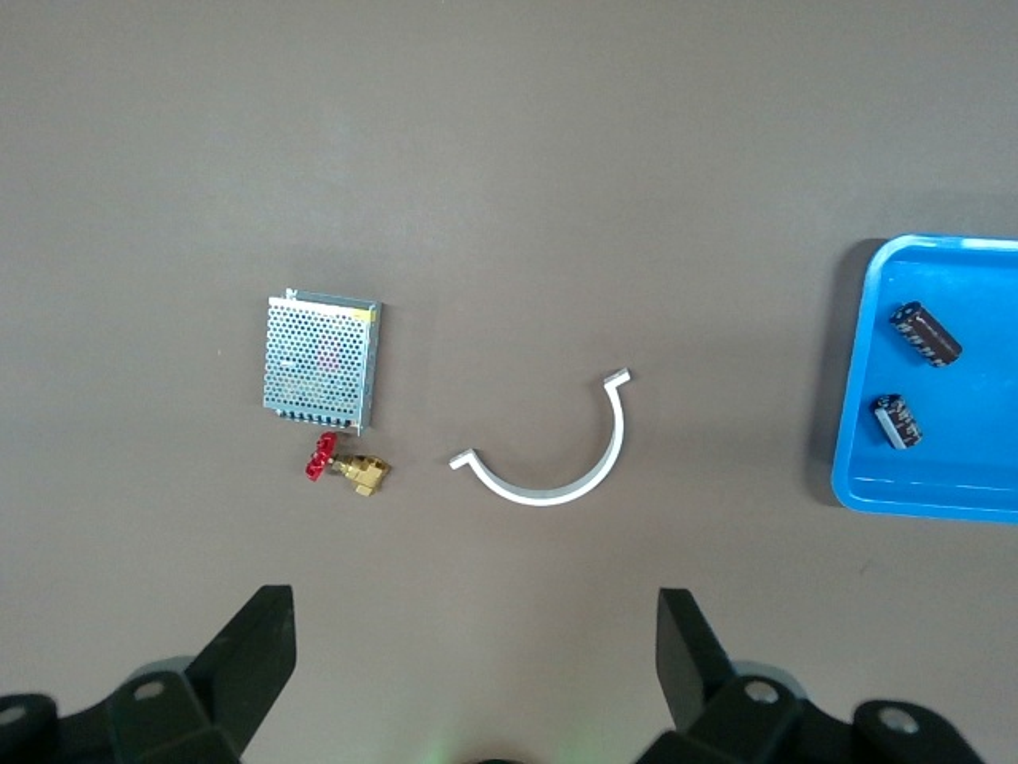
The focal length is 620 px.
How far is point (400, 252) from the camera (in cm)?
60.4
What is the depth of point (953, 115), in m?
0.550
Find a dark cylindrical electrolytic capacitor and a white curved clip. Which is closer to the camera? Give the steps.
Dark cylindrical electrolytic capacitor: pixel (916, 325), depth ≈ 55.8 cm
White curved clip: pixel (532, 497), depth ≈ 62.5 cm
Comparison: 55.8 < 62.5
Closer: dark cylindrical electrolytic capacitor
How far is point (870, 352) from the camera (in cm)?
59.2
